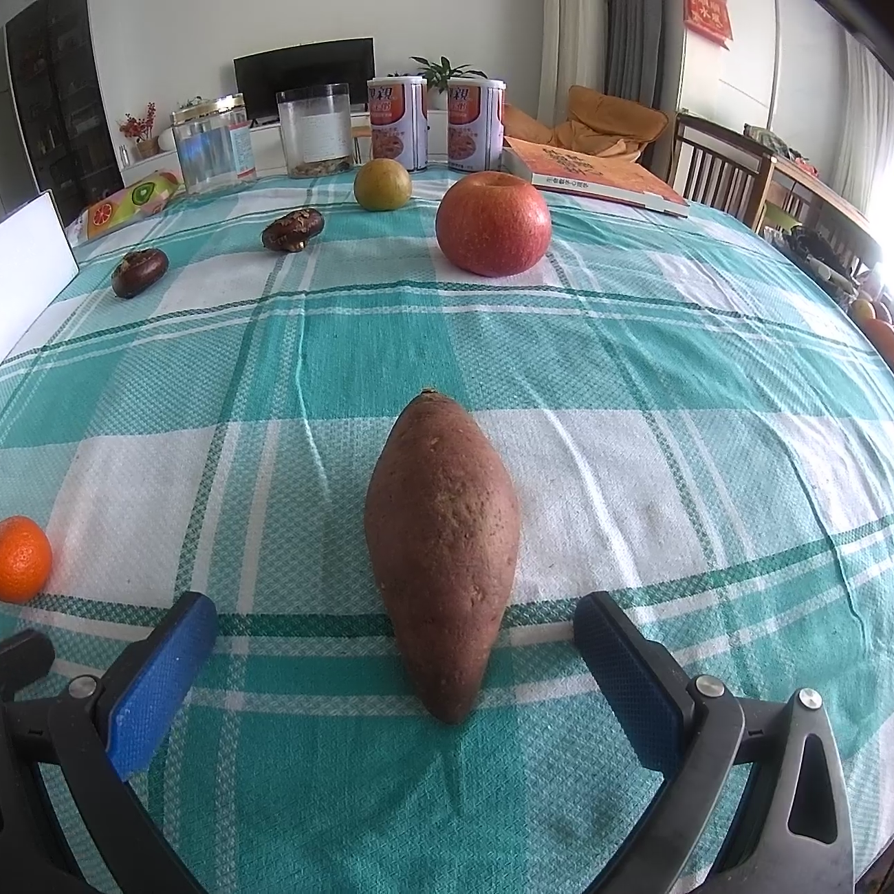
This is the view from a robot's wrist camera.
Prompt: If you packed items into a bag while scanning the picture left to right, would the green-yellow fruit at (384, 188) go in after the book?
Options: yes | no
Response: no

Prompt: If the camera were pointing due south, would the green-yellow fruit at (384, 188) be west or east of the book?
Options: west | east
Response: east

